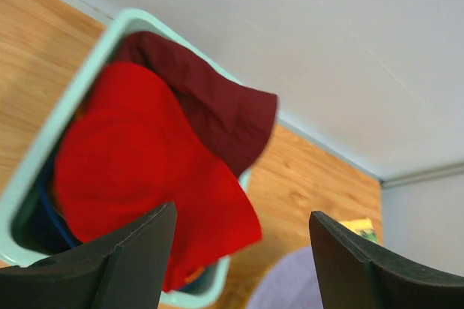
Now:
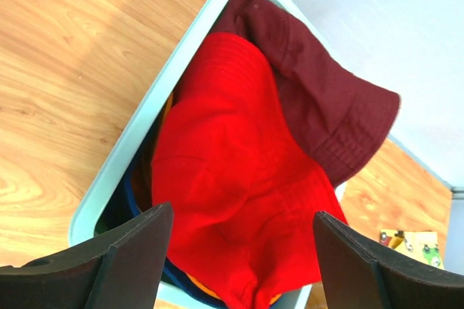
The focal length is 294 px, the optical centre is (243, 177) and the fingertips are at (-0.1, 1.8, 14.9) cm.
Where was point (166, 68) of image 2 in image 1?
[68, 94]
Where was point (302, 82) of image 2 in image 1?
[194, 94]
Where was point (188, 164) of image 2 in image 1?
[100, 168]
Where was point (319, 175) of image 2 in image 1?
[223, 169]
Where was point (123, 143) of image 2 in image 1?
[32, 156]
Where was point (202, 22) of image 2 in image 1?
[98, 55]
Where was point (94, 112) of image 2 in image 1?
[17, 145]
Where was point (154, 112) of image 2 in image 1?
[58, 129]
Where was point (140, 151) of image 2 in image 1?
[50, 160]
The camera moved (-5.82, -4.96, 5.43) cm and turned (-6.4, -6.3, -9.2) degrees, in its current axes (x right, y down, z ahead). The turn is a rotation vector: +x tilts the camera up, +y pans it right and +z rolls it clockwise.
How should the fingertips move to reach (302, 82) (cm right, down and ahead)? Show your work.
In image 1: (194, 94)
Lens distortion: small
With the camera's turn undone = (194, 94) rotated by (6.4, 6.3, 9.2) degrees = (242, 54)
Shift in x = 242 - 302 = -60 px
Pixels from centre = 242 - 243 = -1 px
Depth = (focal length × move right - pixels from centre × move ahead) / shift = (294 × (-5.82) - (-1) × 5.43) / (-60) = (-1711.08 - (-5.43)) / (-60) = -1705.65 / (-60) = 28.4 cm
Right of the camera = (x - centre x) × depth / focal length = (302 - 243) × 28.4 / 294 = 5.7 cm
Down from the camera = (y - centre y) × depth / focal length = (82 - 177) × 28.4 / 294 = -9.2 cm
Offset = (right, down, depth) - fingertips = (5.7, -9.2, 28.4) - (-0.1, 1.8, 14.9) = (5.8, -11.0, 13.5) cm
Between the fingers? no
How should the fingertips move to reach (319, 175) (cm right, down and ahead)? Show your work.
In image 1: (223, 169)
Lens distortion: small
With the camera's turn undone = (223, 169) rotated by (6.4, 6.3, 9.2) degrees = (259, 136)
Shift in x = 259 - 319 = -60 px
Pixels from centre = 259 - 243 = 16 px
Depth = (focal length × move right - pixels from centre × move ahead) / shift = (294 × (-5.82) - 16 × 5.43) / (-60) = (-1711.08 - 86.88) / (-60) = -1797.96 / (-60) = 30.0 cm
Right of the camera = (x - centre x) × depth / focal length = (319 - 243) × 30.0 / 294 = 7.8 cm
Down from the camera = (y - centre y) × depth / focal length = (175 - 177) × 30.0 / 294 = -0.2 cm
Offset = (right, down, depth) - fingertips = (7.8, -0.2, 30.0) - (-0.1, 1.8, 14.9) = (7.9, -2.0, 15.1) cm
Between the fingers? no
